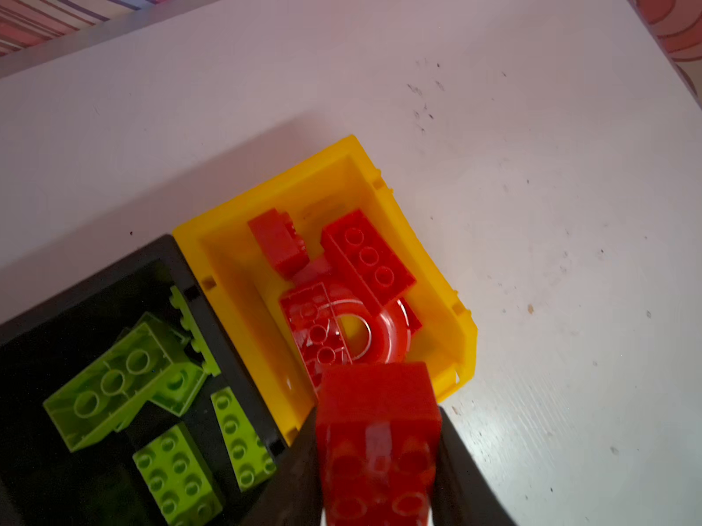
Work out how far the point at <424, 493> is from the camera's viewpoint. I'd say 3.0in.
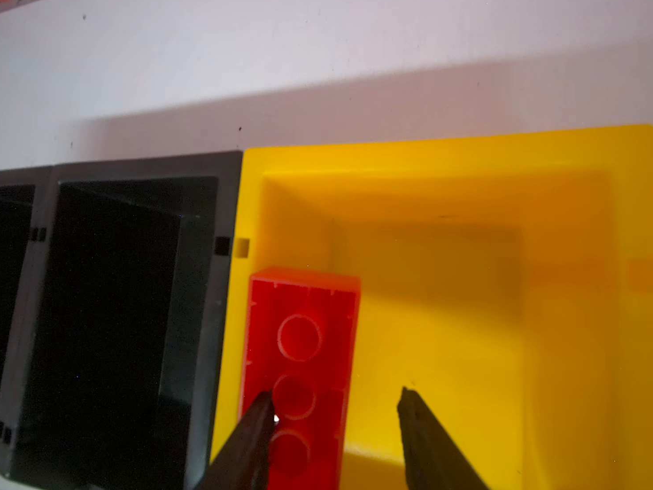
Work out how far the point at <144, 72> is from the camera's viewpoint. I'd say 10.3in.
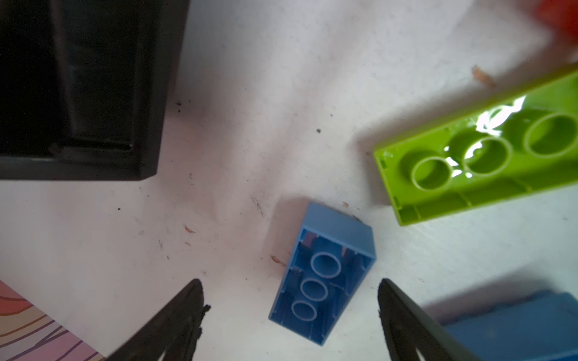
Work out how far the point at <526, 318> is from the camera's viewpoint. I'd say 3.4in.
